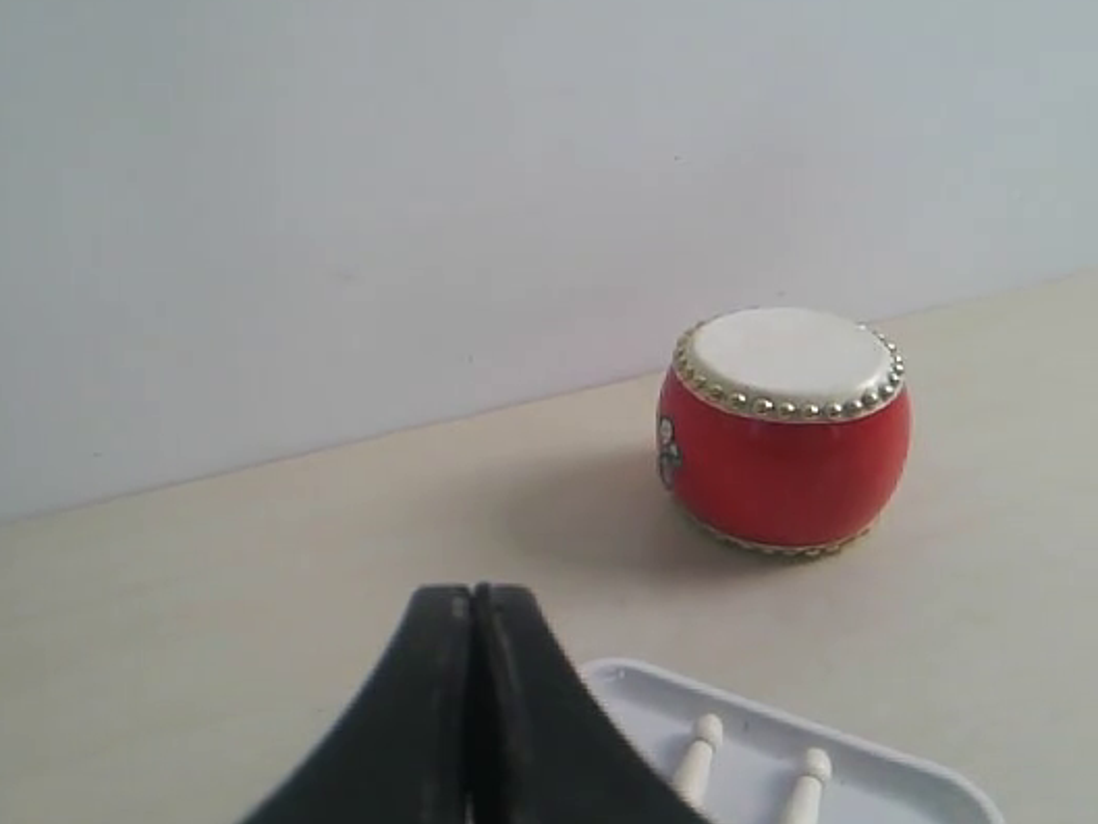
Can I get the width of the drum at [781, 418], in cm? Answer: 13.4 centimetres.
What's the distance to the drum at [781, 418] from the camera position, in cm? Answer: 53.6 centimetres.
